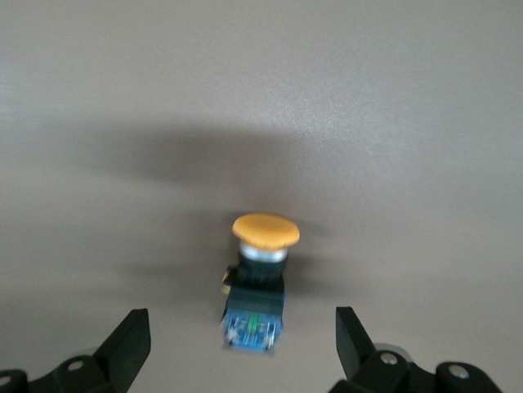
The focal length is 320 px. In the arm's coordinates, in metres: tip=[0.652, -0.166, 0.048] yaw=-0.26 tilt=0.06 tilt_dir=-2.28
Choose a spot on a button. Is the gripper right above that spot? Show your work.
Button: pixel (259, 282)
Going straight down, the gripper lands at: (245, 292)
Offset right in the picture ~ 0.008 m
Offset up in the picture ~ 0.004 m
Picture right, in the arm's axes = (cos(yaw), sin(yaw)) = (cos(-0.26), sin(-0.26)) = (0.966, -0.257)
Picture up, in the arm's axes = (-sin(yaw), cos(yaw)) = (0.257, 0.966)
Move = offset right * picture right + offset up * picture up = 0.008 * (0.966, -0.257) + 0.004 * (0.257, 0.966) = (0.009, 0.002) m
Goal = tip + move = (0.652, -0.166) + (0.009, 0.002) = (0.661, -0.164) m
Length of the move = sqrt(0.009**2 + 0.002**2) = 0.009 m
Lined up (within 0.02 m)? 0.009 < 0.02, so yes
